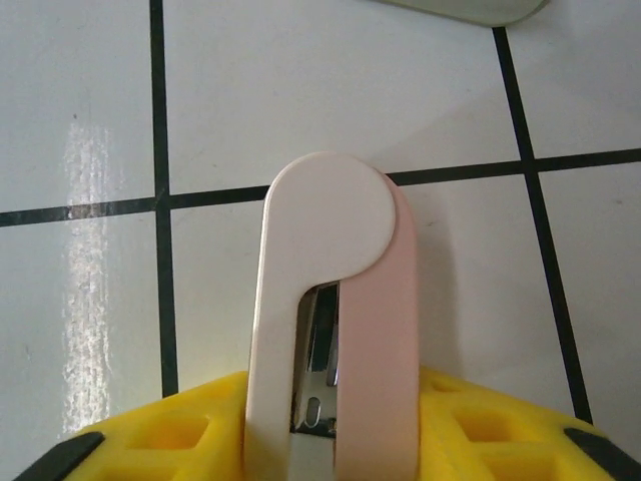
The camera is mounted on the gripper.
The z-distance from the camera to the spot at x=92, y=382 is 0.096 m.
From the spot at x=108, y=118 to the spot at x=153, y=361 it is 0.067 m.
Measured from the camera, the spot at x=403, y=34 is 0.115 m away.
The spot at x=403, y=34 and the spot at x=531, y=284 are 0.079 m apart.
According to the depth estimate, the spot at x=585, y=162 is 0.109 m from the camera.
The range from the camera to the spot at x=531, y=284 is 0.102 m.
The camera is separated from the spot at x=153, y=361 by 0.098 m.
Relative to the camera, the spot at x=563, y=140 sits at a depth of 0.110 m.
